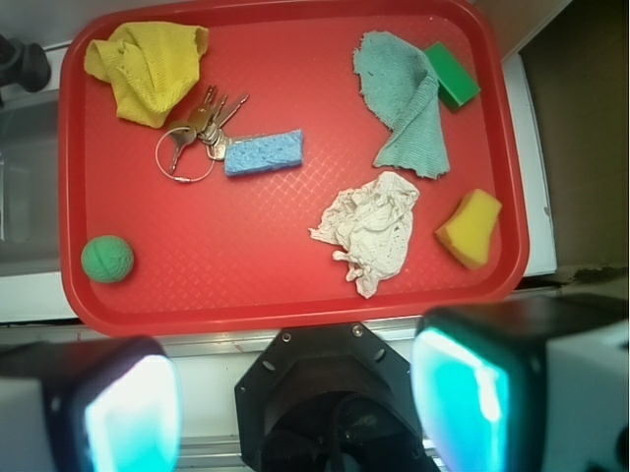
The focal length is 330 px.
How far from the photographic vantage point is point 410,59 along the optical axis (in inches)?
11.25

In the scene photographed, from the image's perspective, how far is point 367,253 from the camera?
271 millimetres

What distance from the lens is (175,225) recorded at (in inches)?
11.21

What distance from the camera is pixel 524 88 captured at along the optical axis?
30.4 centimetres

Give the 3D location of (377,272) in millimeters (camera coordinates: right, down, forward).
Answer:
(66, 27, 272)

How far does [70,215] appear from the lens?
0.272 m

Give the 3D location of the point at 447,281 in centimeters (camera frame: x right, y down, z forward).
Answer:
(13.1, 3.6, 28.3)

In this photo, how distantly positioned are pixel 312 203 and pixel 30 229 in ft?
0.888

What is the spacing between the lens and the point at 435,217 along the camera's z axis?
0.938 ft

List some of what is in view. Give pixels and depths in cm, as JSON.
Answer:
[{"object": "whole tray", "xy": [295, 285], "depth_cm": 28.3}]

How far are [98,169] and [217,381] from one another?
21.9 centimetres

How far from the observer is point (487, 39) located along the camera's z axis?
282 mm

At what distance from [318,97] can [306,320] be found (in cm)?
19.7

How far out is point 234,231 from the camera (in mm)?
285

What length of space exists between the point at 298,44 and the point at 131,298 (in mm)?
276
